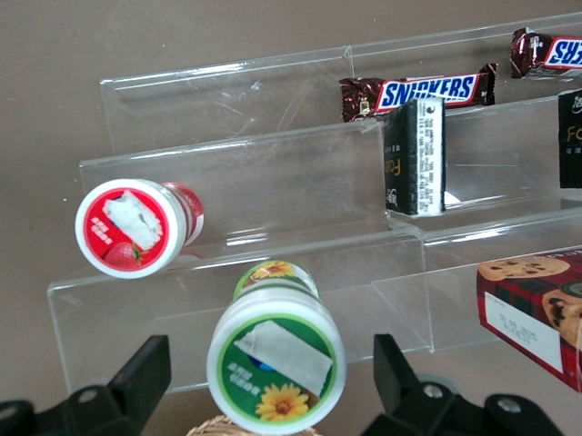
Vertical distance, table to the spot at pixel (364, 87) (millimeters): 39
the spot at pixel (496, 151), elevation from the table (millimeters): 41
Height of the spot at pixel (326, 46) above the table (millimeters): 0
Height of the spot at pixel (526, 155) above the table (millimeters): 50
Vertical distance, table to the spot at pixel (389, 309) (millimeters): 140
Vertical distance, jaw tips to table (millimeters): 207
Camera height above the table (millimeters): 358
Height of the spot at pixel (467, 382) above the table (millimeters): 0
